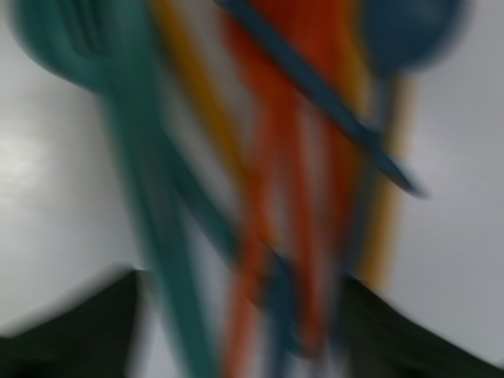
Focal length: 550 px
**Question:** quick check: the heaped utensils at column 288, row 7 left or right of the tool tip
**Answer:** right

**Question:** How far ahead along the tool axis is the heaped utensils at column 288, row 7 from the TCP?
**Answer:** 3.5 inches

